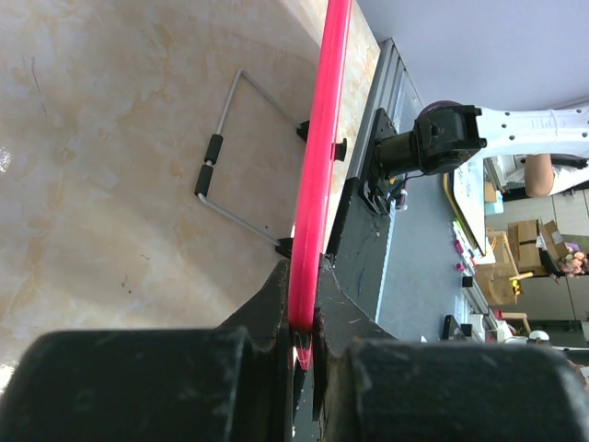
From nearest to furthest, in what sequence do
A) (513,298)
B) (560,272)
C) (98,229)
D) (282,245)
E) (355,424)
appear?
(355,424) → (98,229) → (282,245) → (513,298) → (560,272)

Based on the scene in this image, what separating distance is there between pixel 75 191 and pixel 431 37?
736 mm

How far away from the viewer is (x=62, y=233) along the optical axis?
8.43 inches

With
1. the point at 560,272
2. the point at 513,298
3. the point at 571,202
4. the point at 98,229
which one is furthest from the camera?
the point at 571,202

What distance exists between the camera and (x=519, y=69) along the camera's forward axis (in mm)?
746

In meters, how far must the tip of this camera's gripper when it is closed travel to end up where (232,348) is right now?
0.114

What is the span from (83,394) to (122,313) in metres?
0.231

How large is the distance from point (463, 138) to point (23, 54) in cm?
46.7

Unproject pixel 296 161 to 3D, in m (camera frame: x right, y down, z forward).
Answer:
(-0.003, -0.069, 0.415)

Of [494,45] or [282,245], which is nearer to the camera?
[282,245]

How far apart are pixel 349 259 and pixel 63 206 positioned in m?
0.334

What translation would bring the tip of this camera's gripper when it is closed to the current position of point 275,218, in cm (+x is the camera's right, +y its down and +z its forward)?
(-2.5, -2.2, 22.3)

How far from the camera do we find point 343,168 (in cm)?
51.1

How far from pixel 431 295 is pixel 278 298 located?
0.658m

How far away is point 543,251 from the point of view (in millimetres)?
3412

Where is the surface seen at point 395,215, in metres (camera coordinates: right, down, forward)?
(0.165, -0.010, 0.616)

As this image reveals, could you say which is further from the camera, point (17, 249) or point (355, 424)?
point (17, 249)

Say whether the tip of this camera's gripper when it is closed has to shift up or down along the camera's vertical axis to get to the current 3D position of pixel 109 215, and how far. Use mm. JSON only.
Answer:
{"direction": "up", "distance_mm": 24}

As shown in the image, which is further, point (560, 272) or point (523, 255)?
point (523, 255)

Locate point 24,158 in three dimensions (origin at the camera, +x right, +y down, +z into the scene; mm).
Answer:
(-158, -36, 204)

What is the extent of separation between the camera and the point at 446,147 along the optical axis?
482 mm

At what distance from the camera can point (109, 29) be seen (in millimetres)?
255

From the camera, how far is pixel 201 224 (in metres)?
0.297

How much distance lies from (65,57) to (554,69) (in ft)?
2.844

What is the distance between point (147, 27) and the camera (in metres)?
0.281

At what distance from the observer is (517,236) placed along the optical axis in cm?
369.7

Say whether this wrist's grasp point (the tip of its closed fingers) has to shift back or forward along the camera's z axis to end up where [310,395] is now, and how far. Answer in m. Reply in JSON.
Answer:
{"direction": "back", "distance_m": 0.093}
